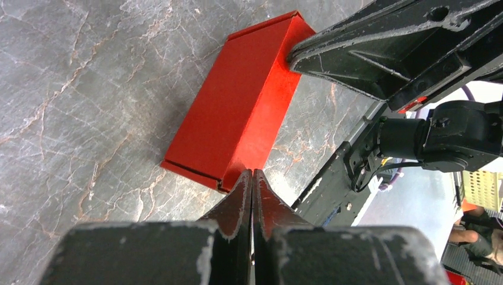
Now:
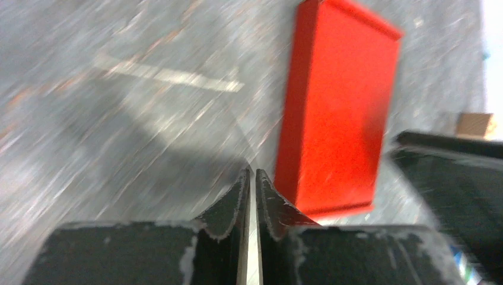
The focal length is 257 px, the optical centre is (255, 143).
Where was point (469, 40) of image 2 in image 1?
out of view
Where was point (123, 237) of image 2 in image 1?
on the gripper
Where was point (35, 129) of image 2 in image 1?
out of view
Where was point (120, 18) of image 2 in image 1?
out of view
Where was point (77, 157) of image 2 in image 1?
out of view
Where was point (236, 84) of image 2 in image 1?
out of view
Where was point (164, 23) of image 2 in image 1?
out of view
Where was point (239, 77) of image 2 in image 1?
out of view
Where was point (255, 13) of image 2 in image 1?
out of view
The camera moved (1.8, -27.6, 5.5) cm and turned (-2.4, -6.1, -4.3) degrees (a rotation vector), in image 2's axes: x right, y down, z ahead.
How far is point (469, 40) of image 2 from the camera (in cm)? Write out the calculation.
In image 1: out of view, so can't triangulate
Depth by eye ≈ 29.2 cm
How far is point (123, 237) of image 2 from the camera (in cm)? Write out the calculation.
In image 1: it moves with the camera, so can't triangulate
Depth by eye ≈ 3.3 cm
